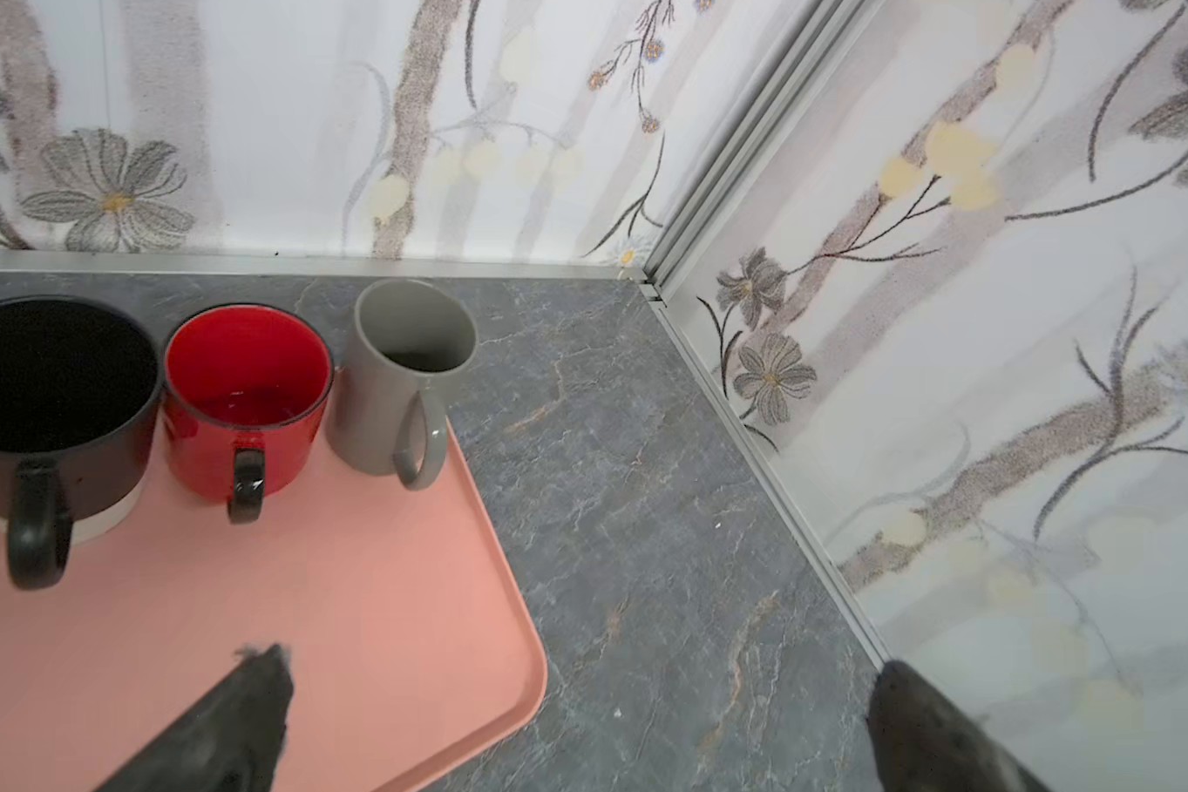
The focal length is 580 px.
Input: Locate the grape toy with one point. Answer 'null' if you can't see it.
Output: null
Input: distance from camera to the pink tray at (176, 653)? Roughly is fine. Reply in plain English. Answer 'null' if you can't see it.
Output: From the lens, the pink tray at (176, 653) is about 31 cm away.
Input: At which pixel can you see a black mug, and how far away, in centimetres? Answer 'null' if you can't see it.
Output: (32, 396), 30 cm
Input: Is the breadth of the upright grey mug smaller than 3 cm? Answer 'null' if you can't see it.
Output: no
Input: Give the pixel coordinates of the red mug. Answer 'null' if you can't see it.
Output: (246, 396)
